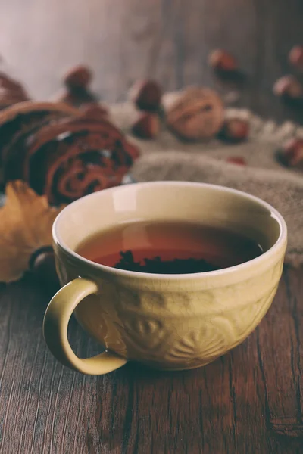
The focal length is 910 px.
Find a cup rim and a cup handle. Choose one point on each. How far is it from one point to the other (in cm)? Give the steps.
Cup rim: pixel (174, 276), depth ~ 36.8 cm
Cup handle: pixel (60, 331), depth ~ 36.9 cm
Offset in the image plane ~ 5.1 cm
Depth offset = 36.9 - 36.8 = 0.1 cm
Total distance = sqrt(offset in the image plane**2 + depth offset**2) = sqrt(5.1**2 + 0.1**2) = 5.1 cm
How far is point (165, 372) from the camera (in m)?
0.413
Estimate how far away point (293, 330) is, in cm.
45.0
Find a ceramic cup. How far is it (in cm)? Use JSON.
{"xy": [155, 297], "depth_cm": 37.2}
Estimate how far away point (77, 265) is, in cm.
38.2
